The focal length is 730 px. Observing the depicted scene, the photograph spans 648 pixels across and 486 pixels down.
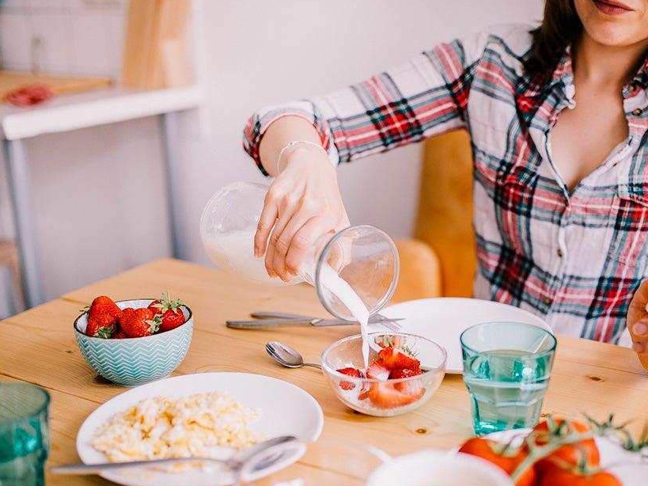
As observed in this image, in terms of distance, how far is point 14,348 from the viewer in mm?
1016

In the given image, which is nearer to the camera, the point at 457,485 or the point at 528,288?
the point at 457,485

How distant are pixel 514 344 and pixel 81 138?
2.38 m

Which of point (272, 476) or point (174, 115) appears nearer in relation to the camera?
point (272, 476)

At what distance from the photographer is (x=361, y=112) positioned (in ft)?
4.50

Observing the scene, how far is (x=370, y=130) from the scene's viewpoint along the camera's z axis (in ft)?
4.55

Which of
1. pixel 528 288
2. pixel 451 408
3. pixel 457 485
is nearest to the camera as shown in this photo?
pixel 457 485

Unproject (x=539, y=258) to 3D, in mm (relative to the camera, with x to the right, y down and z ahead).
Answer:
(393, 28, 1311)

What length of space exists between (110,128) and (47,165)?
0.34 metres

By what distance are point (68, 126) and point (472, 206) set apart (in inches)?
47.0

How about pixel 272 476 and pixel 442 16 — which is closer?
pixel 272 476

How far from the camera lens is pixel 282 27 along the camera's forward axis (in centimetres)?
222

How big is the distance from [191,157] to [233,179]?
20 centimetres

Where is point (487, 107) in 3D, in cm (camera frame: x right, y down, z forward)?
(31, -25, 135)

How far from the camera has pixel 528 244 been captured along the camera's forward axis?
1.32 meters

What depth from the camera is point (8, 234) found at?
3.15 metres

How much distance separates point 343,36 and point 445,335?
130cm

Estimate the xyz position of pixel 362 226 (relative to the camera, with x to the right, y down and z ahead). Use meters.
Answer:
(0.04, -0.02, 0.78)

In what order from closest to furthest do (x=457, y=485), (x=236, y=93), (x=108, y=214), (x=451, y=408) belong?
(x=457, y=485)
(x=451, y=408)
(x=236, y=93)
(x=108, y=214)

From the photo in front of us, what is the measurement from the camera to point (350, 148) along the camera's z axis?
1.38 metres

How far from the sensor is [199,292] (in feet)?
3.95

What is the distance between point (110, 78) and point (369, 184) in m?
1.08

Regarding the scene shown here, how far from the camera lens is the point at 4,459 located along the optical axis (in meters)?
0.61
